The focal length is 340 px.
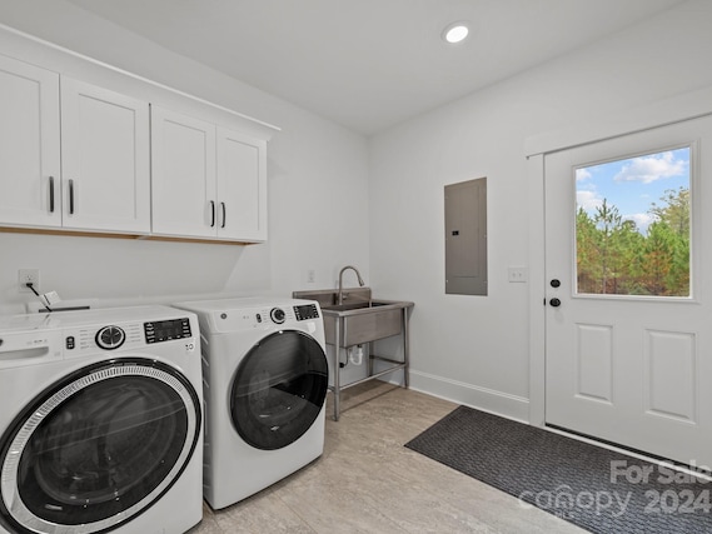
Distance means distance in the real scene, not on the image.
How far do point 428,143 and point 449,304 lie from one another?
4.62 ft

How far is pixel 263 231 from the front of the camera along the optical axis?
2.21 metres

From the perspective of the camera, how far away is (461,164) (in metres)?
2.80

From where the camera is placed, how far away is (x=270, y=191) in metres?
2.62

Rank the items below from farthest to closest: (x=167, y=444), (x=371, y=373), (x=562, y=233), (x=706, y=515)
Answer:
1. (x=371, y=373)
2. (x=562, y=233)
3. (x=706, y=515)
4. (x=167, y=444)

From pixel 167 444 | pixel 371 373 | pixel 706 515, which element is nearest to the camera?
pixel 167 444

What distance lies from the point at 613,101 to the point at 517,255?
3.48 ft

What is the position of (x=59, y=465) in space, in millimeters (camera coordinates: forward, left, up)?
(1110, 1017, -681)

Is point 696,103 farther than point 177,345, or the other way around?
point 696,103

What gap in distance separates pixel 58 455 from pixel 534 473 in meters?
2.16

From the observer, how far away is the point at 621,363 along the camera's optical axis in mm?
2119

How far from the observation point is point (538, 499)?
166cm

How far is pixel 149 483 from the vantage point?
50.8 inches

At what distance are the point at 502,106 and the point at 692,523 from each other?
2.53 metres

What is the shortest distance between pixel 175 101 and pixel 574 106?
2417 millimetres

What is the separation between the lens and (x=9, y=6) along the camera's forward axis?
5.05ft

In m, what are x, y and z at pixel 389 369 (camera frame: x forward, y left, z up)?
(2.95, -0.28, -0.89)

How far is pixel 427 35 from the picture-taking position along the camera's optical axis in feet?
6.73

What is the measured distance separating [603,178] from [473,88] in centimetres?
113

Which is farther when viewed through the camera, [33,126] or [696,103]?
[696,103]

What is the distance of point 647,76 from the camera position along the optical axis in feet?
6.59

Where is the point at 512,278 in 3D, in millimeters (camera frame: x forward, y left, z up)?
(2534, -1130, -82)

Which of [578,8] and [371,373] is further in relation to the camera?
[371,373]
